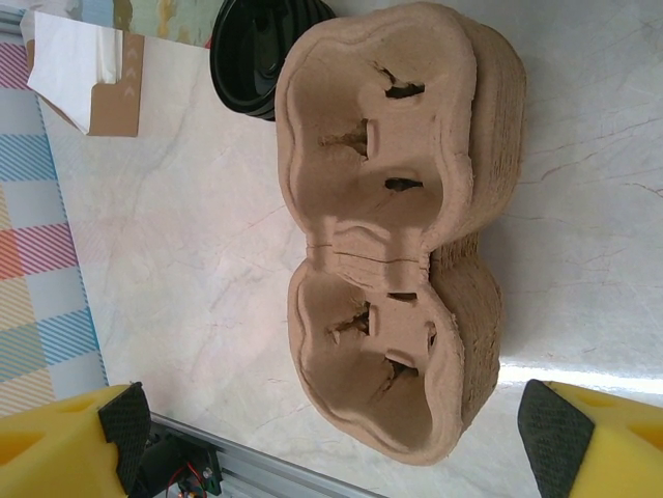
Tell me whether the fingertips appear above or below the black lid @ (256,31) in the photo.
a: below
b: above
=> a: below
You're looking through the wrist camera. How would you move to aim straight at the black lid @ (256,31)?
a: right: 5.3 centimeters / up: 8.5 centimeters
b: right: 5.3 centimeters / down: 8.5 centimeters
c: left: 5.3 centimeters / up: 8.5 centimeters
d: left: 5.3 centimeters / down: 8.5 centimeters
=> c: left: 5.3 centimeters / up: 8.5 centimeters
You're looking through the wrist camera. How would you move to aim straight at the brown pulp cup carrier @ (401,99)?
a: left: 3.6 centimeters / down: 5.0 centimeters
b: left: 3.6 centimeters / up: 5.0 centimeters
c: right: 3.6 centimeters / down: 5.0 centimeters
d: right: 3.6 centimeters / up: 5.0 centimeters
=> d: right: 3.6 centimeters / up: 5.0 centimeters
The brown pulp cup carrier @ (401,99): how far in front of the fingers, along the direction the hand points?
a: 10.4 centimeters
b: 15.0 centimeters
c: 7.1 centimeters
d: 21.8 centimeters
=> b: 15.0 centimeters
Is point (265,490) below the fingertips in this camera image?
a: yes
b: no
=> a: yes
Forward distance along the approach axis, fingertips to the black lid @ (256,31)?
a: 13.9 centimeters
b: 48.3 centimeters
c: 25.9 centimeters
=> c: 25.9 centimeters
